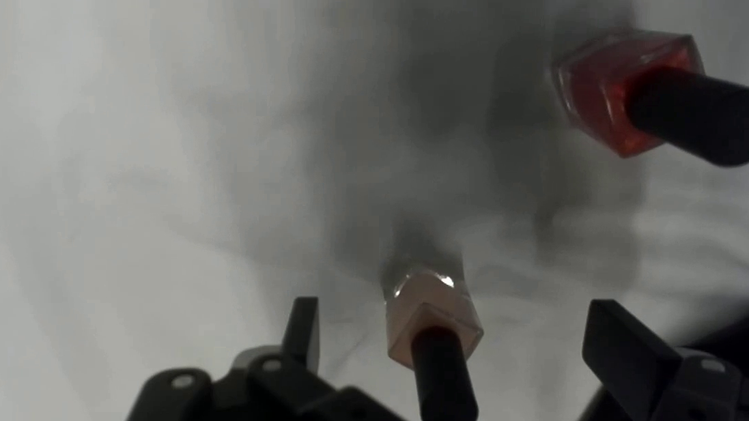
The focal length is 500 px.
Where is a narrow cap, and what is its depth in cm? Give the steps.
Pixel: (444, 379)
Edges: (415, 381), (468, 373)
Apparent size = sqrt((468 - 415)^2 + (381 - 373)^2) = 54 px
Real size: about 1.7 cm
Distance from the camera = focal length * real size / apparent size = 500 * 1.7 / 54 = 15.7 cm
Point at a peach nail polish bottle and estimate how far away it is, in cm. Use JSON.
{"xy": [430, 320], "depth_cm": 18.0}
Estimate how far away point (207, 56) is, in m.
0.18
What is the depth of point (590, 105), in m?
0.15
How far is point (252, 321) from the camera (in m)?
0.23
